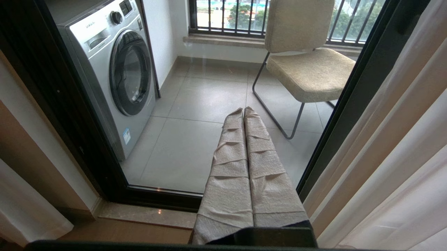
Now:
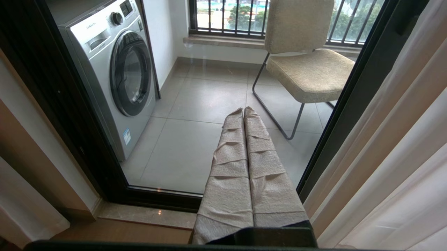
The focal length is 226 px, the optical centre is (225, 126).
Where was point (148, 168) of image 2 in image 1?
[148, 168]
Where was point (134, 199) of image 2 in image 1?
[134, 199]
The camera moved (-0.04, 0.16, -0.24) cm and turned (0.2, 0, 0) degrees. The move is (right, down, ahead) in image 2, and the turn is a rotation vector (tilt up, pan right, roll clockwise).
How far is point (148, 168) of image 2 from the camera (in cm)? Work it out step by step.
Same point in image 1: (148, 168)
Lens distortion: small
Corrected for the turn = (148, 168) rotated by (-0.2, 0, 0) degrees = (148, 169)
Disparity in y = 169 − 168 = 1 px, too small to triangulate
Estimated depth ≈ 133.5 cm
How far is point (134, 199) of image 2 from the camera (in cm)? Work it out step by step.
Same point in image 1: (134, 199)
Lens distortion: small
Corrected for the turn = (134, 199) rotated by (-0.2, 0, 0) degrees = (134, 200)
Disparity in y = 200 − 199 = 1 px, too small to triangulate
Estimated depth ≈ 116.2 cm
